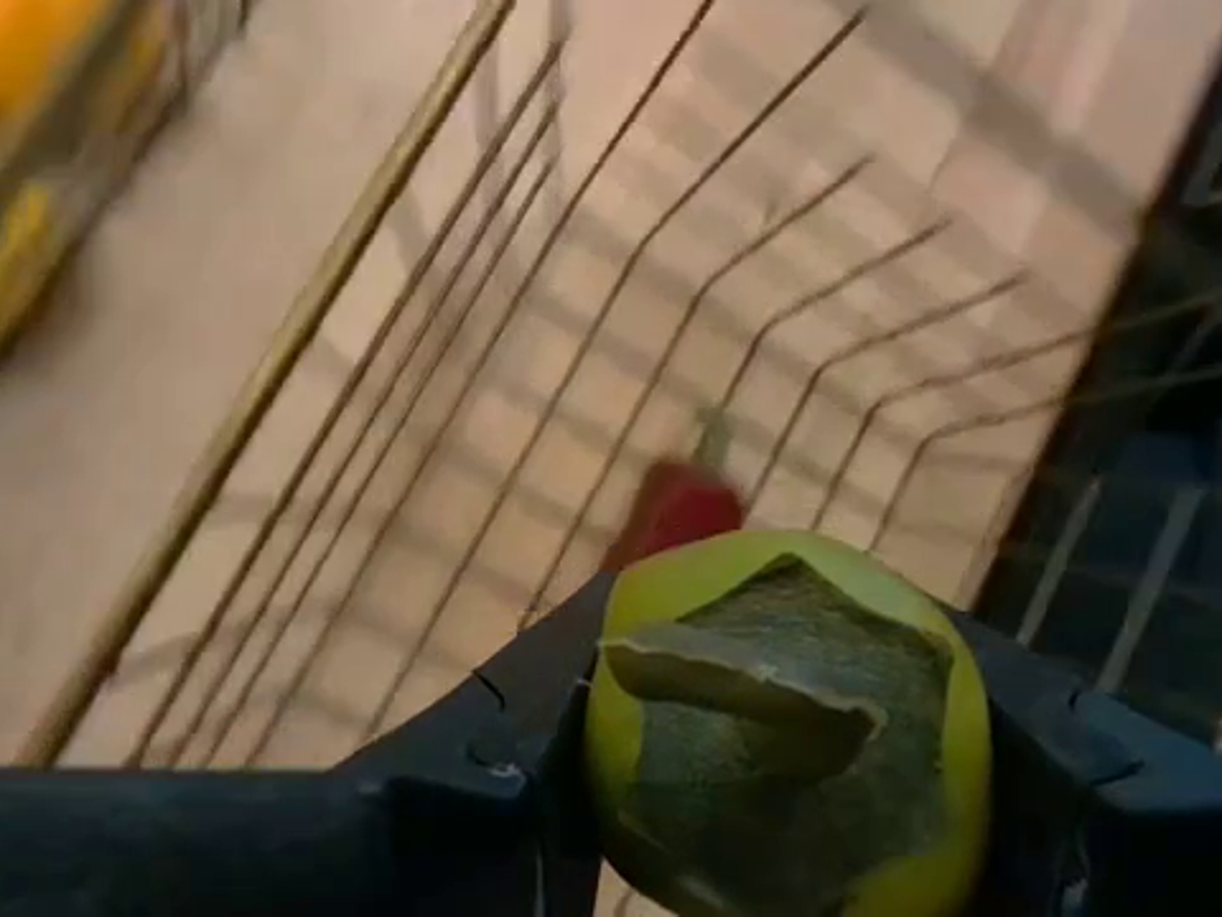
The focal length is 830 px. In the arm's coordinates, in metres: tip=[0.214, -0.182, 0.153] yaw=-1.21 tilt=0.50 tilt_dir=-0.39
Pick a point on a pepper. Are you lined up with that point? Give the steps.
Pepper: at (787, 724)
Going straight down, the gripper lands at: (504, 530)
Gap right in the image ≈ -0.014 m (as if seen from straight overhead; perspective puts the point's pixel right of the landing spot)
Gap up in the image ≈ -0.001 m
Image right, in the arm's axes = (cos(yaw), sin(yaw)) = (cos(-1.21), sin(-1.21)) = (0.353, -0.936)
Image up, in the arm's axes = (-sin(yaw), cos(yaw)) = (0.936, 0.353)
Move = gap right · image right + gap up · image up = -0.014 · (0.353, -0.936) + (-0.001) · (0.936, 0.353) = (-0.006, 0.013) m
Goal = tip + move = (0.214, -0.182) + (-0.006, 0.013) = (0.208, -0.169) m
Length of the move = √((-0.006)² + 0.013²) = 0.014 m
Lined up (within 0.02 m)? 0.014 < 0.02, so yes
